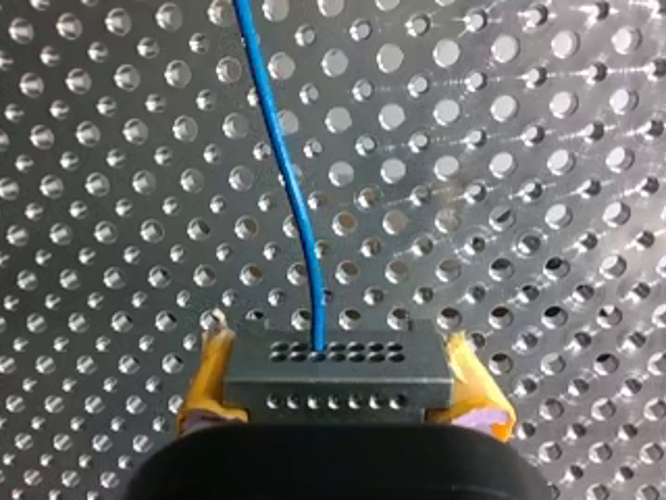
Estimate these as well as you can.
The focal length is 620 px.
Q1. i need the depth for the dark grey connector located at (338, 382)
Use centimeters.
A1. Approximately 10.9 centimeters.

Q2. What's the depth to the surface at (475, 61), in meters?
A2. Approximately 0.225 meters.

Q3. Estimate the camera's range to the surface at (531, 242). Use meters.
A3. Approximately 0.240 meters.

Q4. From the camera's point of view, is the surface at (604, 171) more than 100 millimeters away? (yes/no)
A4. Yes.

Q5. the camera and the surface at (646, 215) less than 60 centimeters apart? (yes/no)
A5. Yes.

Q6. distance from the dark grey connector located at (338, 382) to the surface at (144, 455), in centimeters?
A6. Approximately 21.5 centimeters.

